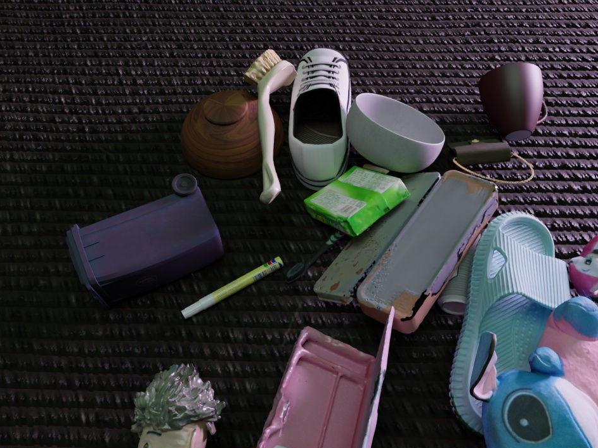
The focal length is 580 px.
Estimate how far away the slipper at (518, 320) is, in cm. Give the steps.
Edge pixels: (529, 215), (481, 434)
Physical span parallel to the image plane ≈ 24.4 cm
Span in pixels = √((529 − 481)² + (434 − 215)²) = 224 px
Distance from the camera = focal length × physical span ÷ span in pixels = 580 × 24.4 ÷ 224 = 63.2 cm
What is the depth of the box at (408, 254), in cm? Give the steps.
Edge pixels: (460, 171), (365, 314)
Physical span parallel to the image plane ≈ 20.4 cm
Span in pixels = √((460 − 365)² + (314 − 171)²) = 172 px
Distance from the camera = focal length × physical span ÷ span in pixels = 580 × 20.4 ÷ 172 = 68.8 cm
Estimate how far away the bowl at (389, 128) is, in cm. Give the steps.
Edge pixels: (347, 114), (440, 153)
Physical span parallel to the image plane ≈ 13.3 cm
Span in pixels = √((440 − 347)² + (153 − 114)²) = 101 px
Distance from the camera = focal length × physical span ÷ span in pixels = 580 × 13.3 ÷ 101 = 76.4 cm
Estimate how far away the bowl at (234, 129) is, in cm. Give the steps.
Edge pixels: (180, 135), (283, 136)
Physical span parallel to the image plane ≈ 14.4 cm
Span in pixels = √((283 − 180)² + (136 − 135)²) = 103 px
Distance from the camera = focal length × physical span ÷ span in pixels = 580 × 14.4 ÷ 103 = 81.1 cm
